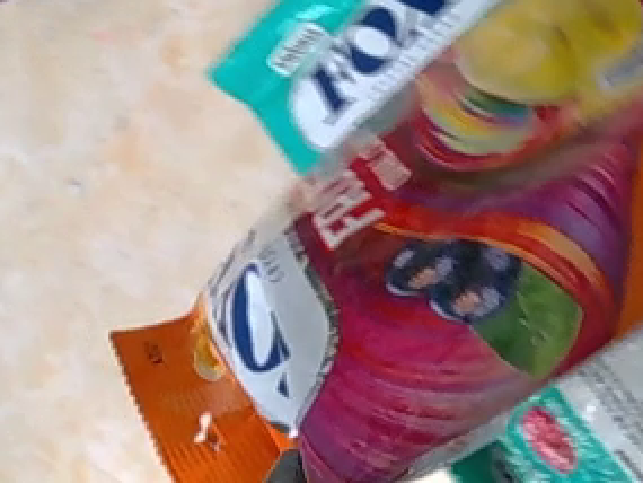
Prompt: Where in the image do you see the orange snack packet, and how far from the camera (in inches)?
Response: <592, 213>, 5.0 in

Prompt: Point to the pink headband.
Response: I can't tell, because I don't see any pink headband.

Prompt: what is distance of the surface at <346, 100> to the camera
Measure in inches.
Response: approximately 11.2 in

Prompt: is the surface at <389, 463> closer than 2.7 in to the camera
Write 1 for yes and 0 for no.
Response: 0

